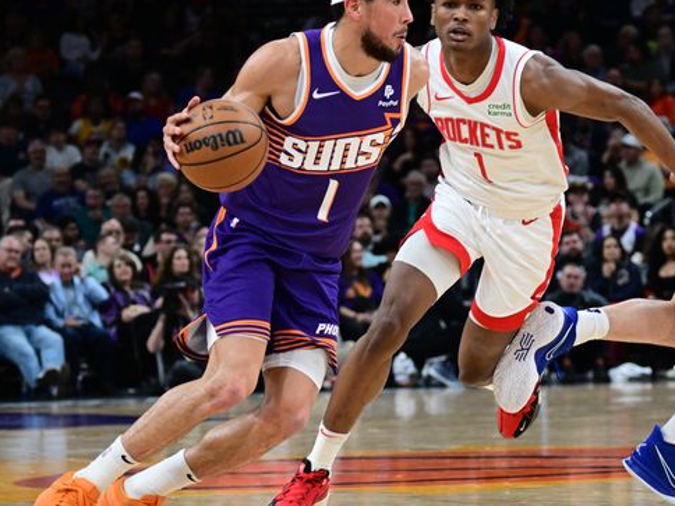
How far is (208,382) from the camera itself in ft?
18.5

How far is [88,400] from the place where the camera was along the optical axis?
46.4 ft

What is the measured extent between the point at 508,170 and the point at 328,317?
1.35 metres

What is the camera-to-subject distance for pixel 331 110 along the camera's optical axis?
5906 millimetres

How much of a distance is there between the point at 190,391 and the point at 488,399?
794 centimetres

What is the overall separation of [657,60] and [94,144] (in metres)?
5.96

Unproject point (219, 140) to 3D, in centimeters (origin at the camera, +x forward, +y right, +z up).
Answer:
(553, -36, 34)

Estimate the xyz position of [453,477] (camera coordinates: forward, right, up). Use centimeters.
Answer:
(787, 50, -97)

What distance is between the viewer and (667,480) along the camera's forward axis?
262 inches

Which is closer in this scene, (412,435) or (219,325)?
(219,325)

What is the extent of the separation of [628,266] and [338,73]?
9912 mm

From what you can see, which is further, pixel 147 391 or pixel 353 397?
pixel 147 391

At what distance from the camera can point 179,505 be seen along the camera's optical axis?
22.9 feet

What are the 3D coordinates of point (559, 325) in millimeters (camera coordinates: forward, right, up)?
(7228, 883, -288)

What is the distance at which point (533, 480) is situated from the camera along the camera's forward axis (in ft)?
25.3

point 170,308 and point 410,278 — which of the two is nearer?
point 410,278

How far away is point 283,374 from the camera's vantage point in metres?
5.86

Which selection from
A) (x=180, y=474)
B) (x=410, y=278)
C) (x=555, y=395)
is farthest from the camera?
(x=555, y=395)

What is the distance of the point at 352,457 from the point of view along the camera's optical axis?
29.2 ft

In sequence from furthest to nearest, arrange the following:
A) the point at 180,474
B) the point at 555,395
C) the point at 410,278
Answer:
1. the point at 555,395
2. the point at 410,278
3. the point at 180,474

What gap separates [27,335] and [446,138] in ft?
25.1

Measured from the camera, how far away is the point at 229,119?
18.3 feet

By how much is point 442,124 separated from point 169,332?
779 centimetres
